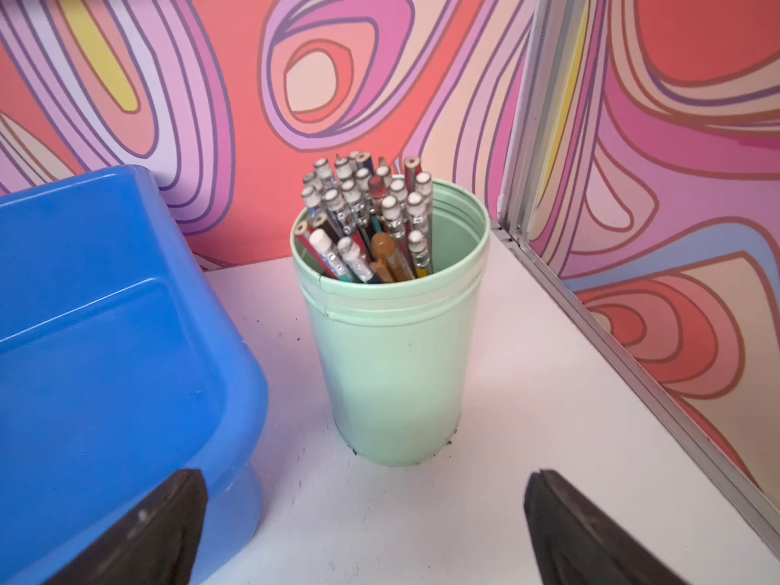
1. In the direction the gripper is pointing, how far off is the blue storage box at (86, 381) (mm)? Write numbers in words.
one hundred eighty-seven millimetres
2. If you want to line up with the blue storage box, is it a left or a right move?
left
